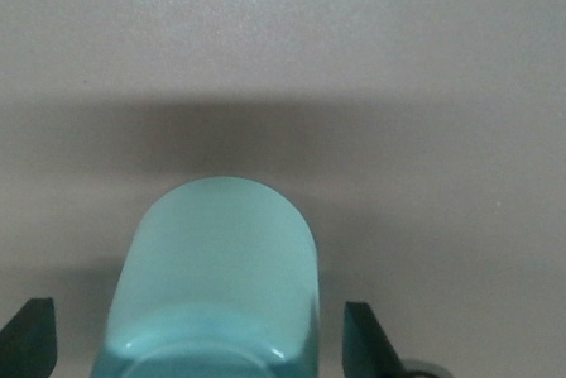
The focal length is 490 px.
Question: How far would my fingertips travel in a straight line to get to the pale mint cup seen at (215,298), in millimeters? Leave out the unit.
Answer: 52

